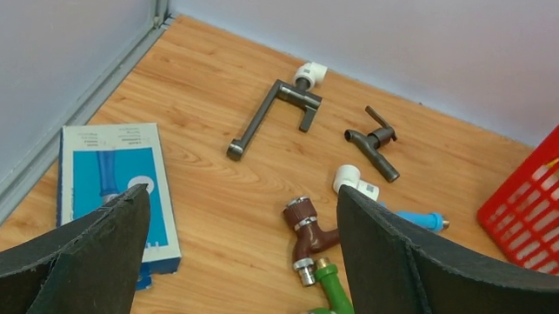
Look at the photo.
Moving sideways, through which edge could the blue box at 110,152 leave the frame after the shorter trip: left or right?
Answer: Left.
Ranking the objects by how close they appear to the image's bottom edge, closest first, does the white elbow fitting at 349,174 rank above the brown faucet?
Answer: No.
Going to the brown faucet and then back again, does the gripper move rightward first, in the camera's view?
Answer: Yes.
